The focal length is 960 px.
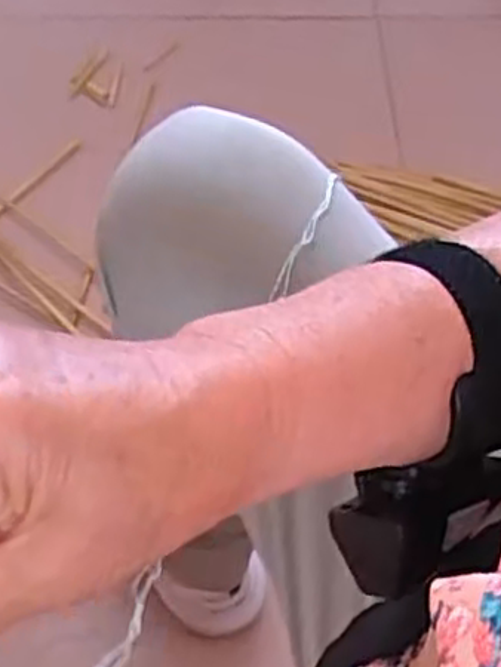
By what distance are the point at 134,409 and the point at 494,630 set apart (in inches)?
3.81

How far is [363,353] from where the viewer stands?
26.7cm

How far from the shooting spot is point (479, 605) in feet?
0.77

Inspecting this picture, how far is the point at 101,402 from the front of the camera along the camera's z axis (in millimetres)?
218

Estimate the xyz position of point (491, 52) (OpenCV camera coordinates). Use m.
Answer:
(0.327, -0.383, 1.315)

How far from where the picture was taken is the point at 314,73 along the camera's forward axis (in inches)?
54.93

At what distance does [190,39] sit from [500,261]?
1.14m

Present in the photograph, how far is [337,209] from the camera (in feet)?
1.57

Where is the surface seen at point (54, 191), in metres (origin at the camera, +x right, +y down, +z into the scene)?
(-0.233, -0.168, 1.125)

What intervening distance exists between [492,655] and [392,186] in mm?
952

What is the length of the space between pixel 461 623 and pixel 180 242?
290 millimetres

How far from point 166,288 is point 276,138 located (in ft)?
0.32

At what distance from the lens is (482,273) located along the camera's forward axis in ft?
0.98

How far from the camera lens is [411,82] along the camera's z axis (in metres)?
1.37

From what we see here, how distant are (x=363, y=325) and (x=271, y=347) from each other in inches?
1.20

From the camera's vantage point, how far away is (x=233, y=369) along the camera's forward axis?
247mm

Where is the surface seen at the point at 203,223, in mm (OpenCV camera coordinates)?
(-24, -56, 484)

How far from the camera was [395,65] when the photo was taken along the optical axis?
4.481ft
